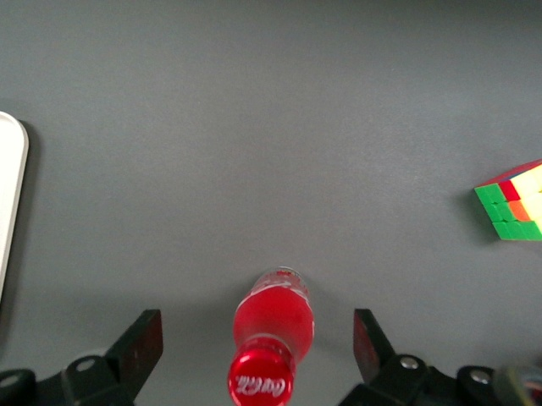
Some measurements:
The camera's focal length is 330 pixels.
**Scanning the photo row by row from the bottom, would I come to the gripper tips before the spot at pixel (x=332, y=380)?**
Nope

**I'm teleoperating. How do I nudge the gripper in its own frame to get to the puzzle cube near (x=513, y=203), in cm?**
21.0 to the right, 3.8 up and 12.4 forward

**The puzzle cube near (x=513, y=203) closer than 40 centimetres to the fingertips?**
Yep

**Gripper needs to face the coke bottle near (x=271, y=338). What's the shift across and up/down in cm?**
0.8 to the right and 0.9 down

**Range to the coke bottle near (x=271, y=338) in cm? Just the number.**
15.2

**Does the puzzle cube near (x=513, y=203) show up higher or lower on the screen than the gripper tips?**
Higher

